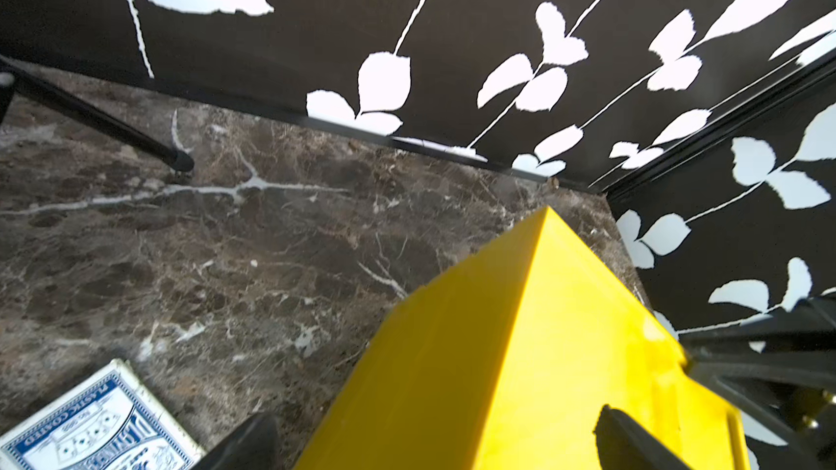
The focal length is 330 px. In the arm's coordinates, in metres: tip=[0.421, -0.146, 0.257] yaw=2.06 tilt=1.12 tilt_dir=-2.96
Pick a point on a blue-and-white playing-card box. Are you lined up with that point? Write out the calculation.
Blue-and-white playing-card box: at (95, 456)
Going straight down, the gripper lands at: (279, 448)
Offset right in the picture: about -0.109 m
Offset up in the picture: about -0.005 m
Picture right, in the arm's axes = (cos(yaw), sin(yaw)) = (cos(2.06), sin(2.06)) = (-0.470, 0.883)
Picture up, in the arm's axes = (-sin(yaw), cos(yaw)) = (-0.883, -0.470)
Move = offset right * picture right + offset up * picture up = -0.109 * (-0.470, 0.883) + (-0.005) * (-0.883, -0.470) = (0.056, -0.094) m
New position = tip + move = (0.421, -0.146) + (0.056, -0.094) = (0.477, -0.240) m
Length of the move = sqrt(0.056^2 + (-0.094)^2) = 0.109 m
Lined up (within 0.02 m)? 0.109 >= 0.02, so no
